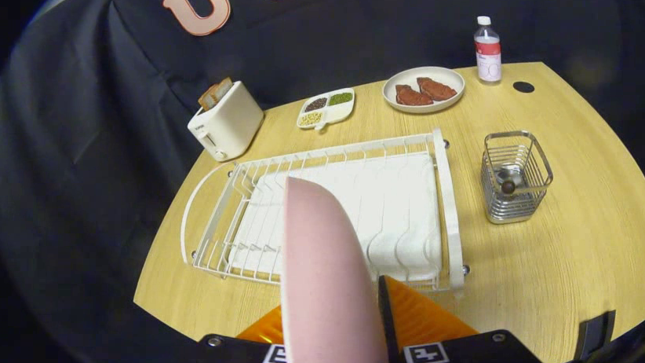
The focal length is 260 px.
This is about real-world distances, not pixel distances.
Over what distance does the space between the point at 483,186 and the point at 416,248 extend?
0.446 ft

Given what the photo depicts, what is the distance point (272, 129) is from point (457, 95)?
0.474m

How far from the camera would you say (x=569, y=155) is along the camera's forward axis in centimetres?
26.7

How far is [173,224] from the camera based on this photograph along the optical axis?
587 millimetres

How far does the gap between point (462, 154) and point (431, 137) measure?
82 millimetres

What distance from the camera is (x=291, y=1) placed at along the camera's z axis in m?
0.523

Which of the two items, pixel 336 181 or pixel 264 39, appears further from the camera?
pixel 264 39

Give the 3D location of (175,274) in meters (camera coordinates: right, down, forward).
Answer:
(-0.329, 0.232, 0.460)

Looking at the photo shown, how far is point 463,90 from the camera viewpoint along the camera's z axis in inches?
17.60

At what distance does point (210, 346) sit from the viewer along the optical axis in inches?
2.58

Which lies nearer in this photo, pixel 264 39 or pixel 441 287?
pixel 441 287

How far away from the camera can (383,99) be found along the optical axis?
0.573 metres

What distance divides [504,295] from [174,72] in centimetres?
119.5

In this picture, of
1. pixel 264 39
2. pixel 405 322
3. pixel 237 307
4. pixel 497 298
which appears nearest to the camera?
pixel 405 322

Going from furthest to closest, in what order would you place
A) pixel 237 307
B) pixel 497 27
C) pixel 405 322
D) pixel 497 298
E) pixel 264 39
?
1. pixel 264 39
2. pixel 497 27
3. pixel 237 307
4. pixel 497 298
5. pixel 405 322

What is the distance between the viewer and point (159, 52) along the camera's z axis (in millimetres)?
727

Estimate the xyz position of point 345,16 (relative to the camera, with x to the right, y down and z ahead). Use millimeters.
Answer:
(45, -490, 538)

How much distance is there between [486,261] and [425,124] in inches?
12.37

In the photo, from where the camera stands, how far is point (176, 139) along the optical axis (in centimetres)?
93.2

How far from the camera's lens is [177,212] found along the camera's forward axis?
2.014 feet

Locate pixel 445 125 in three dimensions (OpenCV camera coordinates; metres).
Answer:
(0.228, -0.121, 0.432)

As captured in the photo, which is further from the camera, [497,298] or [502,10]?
[502,10]
